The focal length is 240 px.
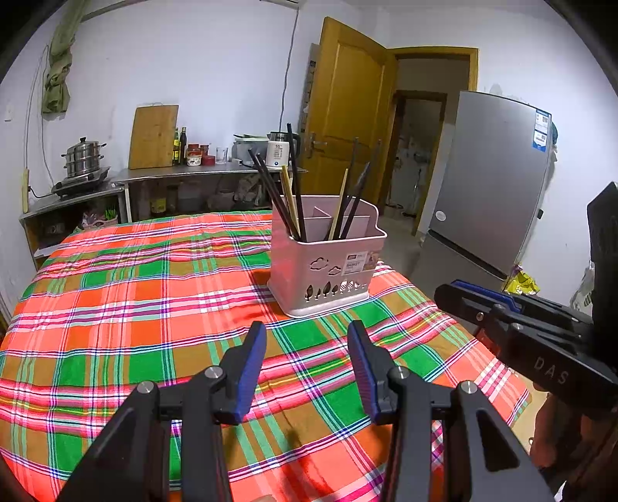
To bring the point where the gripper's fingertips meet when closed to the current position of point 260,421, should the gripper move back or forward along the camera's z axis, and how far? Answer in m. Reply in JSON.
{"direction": "forward", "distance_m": 0.050}

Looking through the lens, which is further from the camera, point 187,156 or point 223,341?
point 187,156

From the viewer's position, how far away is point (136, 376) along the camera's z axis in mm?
184

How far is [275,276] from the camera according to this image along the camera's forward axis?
1.114ft

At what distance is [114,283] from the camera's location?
0.287 m

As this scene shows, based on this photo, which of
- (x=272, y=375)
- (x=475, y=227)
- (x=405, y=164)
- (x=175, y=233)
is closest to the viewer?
(x=272, y=375)

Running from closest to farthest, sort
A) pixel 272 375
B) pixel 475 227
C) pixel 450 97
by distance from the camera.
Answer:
pixel 272 375, pixel 475 227, pixel 450 97

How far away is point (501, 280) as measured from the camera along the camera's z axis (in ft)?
2.541

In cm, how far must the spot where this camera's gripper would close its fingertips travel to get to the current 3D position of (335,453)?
13.2

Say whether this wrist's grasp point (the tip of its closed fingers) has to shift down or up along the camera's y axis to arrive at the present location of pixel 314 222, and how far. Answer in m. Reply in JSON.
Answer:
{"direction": "up", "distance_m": 0.091}

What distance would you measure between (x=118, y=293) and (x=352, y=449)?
1.180 feet

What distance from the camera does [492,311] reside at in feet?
0.332

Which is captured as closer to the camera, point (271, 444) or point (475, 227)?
point (271, 444)

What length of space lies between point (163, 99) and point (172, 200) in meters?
0.732

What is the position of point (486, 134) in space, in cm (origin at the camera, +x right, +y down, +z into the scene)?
(79.2, -57.0, 68.9)

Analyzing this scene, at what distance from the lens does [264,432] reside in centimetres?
17.1

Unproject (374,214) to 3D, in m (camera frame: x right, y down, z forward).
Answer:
(0.104, -0.076, 0.341)

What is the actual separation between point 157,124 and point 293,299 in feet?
5.094

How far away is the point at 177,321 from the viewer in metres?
0.266

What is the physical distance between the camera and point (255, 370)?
9.2cm

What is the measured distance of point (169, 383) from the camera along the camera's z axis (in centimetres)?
19.2

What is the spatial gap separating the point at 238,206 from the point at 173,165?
1.843 feet

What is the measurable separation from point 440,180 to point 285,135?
2.128 metres

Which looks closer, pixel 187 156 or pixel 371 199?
pixel 187 156

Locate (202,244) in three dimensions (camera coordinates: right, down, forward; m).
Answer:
(-0.198, -0.041, 0.428)

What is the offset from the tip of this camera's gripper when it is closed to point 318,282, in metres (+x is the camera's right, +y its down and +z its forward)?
(0.017, -0.014, 0.171)

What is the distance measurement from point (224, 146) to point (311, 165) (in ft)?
2.090
